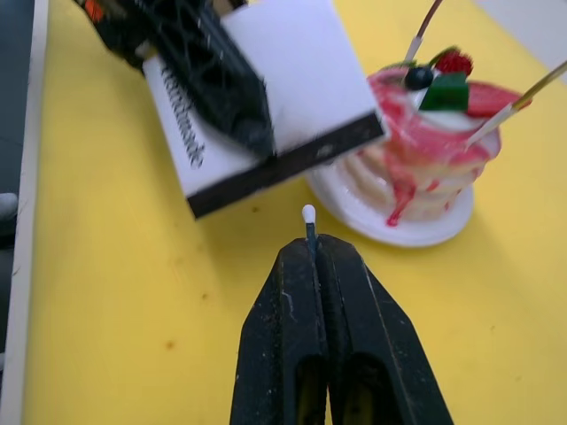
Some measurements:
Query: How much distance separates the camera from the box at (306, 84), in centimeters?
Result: Approx. 13.3 cm.
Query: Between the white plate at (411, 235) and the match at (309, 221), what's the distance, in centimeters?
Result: Approx. 12.6 cm.
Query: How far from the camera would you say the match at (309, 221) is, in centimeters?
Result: Approx. 10.4 cm.
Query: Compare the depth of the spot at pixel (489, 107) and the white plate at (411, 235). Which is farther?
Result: The white plate at (411, 235).
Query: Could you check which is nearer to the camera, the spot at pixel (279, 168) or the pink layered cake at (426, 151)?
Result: The spot at pixel (279, 168).
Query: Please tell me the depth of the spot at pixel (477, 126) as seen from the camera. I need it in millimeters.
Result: Approx. 174 mm.
